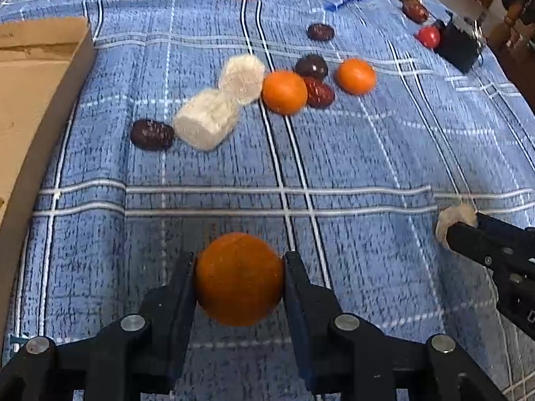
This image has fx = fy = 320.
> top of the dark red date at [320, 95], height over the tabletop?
0.6 inches
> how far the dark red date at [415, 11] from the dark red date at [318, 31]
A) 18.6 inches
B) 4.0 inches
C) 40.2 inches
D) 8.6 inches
D) 8.6 inches
